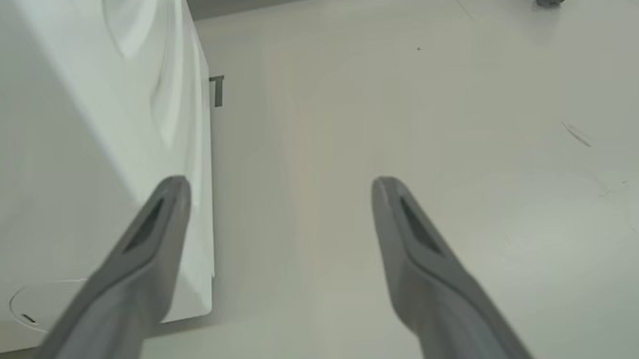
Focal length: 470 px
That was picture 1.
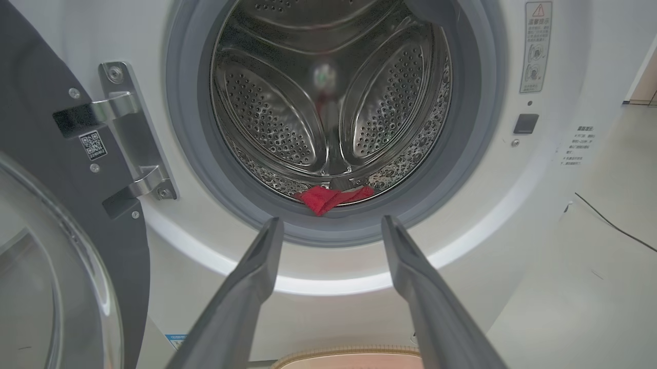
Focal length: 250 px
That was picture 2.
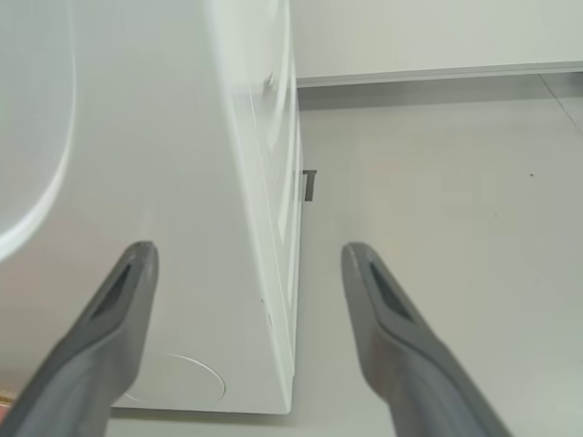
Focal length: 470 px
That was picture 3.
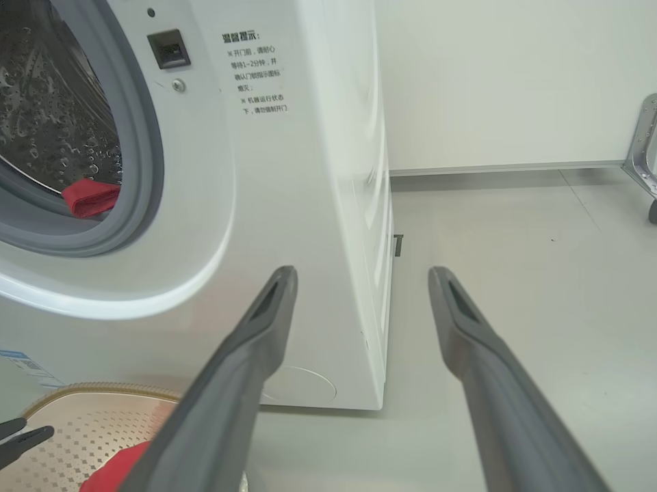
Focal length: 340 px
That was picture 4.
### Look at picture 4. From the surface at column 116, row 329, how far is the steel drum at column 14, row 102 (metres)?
About 0.369 m, straight-line.

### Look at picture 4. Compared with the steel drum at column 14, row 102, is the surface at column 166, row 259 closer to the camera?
Yes

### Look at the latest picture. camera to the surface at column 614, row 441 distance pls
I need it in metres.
Approximately 0.370 m.

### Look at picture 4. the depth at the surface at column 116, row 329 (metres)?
Roughly 0.394 m from the viewpoint.

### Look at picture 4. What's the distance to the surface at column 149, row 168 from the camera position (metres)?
Approximately 0.263 m.

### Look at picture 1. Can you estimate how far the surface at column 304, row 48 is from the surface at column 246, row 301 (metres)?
0.441 m

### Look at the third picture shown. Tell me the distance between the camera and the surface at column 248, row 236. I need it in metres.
Maybe 0.279 m.

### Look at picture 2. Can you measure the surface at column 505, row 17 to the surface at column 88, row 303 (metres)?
They're about 0.383 m apart.

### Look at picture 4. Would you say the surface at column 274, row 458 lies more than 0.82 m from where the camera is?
No

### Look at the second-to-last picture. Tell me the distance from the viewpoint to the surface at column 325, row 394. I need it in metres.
It's roughly 0.471 m from the lens.

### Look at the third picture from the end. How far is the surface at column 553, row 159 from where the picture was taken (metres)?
Depth: 0.251 m.

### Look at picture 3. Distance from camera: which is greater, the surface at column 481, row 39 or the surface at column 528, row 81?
The surface at column 528, row 81 is deeper.

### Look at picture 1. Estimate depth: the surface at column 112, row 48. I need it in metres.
0.285 m, roughly.

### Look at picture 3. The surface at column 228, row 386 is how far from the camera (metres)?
I'd estimate 0.397 m.

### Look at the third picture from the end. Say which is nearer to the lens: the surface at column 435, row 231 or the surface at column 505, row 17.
Going with the surface at column 505, row 17.

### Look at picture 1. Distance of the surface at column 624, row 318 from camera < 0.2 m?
No

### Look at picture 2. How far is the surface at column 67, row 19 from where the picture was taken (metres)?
The surface at column 67, row 19 sits about 0.172 m away.

